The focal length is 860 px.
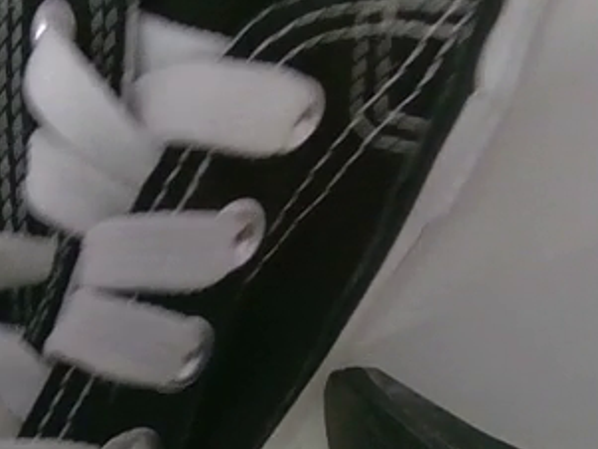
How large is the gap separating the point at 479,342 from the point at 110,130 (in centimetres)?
7.6

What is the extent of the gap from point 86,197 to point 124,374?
24mm

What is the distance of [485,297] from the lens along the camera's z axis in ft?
0.497

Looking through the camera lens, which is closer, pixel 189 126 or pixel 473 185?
pixel 189 126

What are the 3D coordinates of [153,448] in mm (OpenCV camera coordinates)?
(-19, 30, 112)

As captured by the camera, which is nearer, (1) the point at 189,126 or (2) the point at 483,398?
(1) the point at 189,126

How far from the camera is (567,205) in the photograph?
149mm

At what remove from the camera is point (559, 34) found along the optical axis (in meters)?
0.146

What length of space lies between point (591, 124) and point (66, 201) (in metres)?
0.085

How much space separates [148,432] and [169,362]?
0.011 m

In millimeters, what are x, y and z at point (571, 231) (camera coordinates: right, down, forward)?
(43, 1, 149)

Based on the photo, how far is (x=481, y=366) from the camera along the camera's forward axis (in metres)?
0.152

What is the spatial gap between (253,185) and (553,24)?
0.063m

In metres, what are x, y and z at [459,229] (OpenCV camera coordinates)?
(0.026, 0.001, 0.151)

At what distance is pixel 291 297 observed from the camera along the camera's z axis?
0.123 meters

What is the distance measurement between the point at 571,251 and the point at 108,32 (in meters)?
0.083

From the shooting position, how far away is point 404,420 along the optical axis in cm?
11.6

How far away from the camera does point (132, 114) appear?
0.368 feet

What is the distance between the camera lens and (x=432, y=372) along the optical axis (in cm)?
15.3

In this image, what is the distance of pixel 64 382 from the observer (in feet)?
0.357
